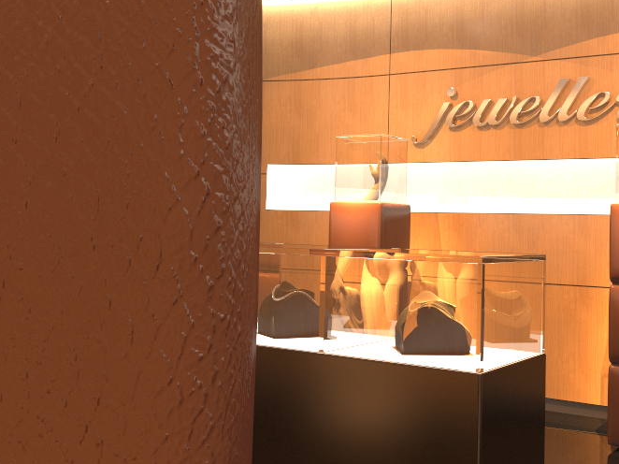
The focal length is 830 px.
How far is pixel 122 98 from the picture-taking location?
258mm

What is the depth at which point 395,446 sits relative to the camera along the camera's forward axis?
2831 millimetres

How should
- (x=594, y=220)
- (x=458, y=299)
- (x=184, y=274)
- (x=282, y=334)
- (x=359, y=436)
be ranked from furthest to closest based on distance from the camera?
(x=594, y=220) → (x=282, y=334) → (x=359, y=436) → (x=458, y=299) → (x=184, y=274)

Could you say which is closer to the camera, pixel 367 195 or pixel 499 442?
pixel 499 442

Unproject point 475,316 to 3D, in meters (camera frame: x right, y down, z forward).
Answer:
(0.53, 0.27, 2.67)

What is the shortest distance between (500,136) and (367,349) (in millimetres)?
3797

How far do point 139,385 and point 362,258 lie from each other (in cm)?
267

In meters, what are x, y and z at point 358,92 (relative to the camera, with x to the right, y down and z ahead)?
(0.42, -1.20, 7.03)

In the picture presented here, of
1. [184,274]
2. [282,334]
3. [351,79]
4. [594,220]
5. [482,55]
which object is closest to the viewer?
[184,274]

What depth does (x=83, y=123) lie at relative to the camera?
0.25 m

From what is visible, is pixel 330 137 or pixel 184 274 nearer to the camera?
pixel 184 274

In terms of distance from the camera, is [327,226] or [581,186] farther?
[327,226]

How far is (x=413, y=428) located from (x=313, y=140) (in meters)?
4.67

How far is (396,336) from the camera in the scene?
2.84 m

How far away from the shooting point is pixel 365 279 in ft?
9.56

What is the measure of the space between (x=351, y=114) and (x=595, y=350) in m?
2.76

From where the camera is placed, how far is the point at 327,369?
2.99 metres

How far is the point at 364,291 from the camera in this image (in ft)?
9.56

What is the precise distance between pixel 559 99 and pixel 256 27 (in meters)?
6.09

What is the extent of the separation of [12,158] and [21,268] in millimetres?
33

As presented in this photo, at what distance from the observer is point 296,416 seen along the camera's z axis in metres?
3.07

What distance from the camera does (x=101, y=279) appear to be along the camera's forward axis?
26cm

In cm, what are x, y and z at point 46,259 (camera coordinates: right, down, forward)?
(-8, 1, 25)
